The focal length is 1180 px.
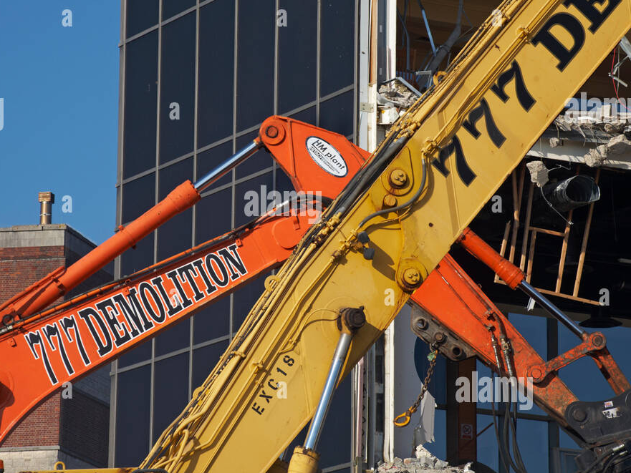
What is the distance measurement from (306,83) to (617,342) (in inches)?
400

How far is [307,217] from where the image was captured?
1229 cm

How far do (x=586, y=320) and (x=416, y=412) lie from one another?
601 centimetres

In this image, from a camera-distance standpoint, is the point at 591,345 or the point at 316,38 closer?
the point at 591,345

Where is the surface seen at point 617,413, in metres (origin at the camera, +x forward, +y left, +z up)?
(10.55, -2.69, -1.58)

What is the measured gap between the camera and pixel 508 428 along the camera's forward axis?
1291cm

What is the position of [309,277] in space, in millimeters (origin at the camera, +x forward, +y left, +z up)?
(8924, 44, -310)

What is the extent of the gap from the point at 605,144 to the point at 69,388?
9.37m

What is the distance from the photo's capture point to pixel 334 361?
8.65m

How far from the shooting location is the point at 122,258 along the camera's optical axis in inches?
831

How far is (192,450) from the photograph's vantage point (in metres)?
8.47

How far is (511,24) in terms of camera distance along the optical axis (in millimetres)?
9715

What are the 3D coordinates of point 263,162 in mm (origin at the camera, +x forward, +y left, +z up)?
(18986, 845, 1203)

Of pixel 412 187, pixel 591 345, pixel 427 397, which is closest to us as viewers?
pixel 412 187

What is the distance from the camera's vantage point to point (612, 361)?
12150 millimetres

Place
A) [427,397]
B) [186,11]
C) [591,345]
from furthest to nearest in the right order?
[186,11] → [427,397] → [591,345]

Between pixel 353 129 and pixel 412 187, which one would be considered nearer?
pixel 412 187

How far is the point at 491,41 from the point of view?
960 cm

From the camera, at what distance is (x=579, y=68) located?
9856 mm

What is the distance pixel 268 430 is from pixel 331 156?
4.78m

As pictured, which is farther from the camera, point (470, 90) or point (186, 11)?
point (186, 11)

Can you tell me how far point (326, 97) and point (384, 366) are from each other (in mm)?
4444

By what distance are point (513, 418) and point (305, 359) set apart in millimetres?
6266
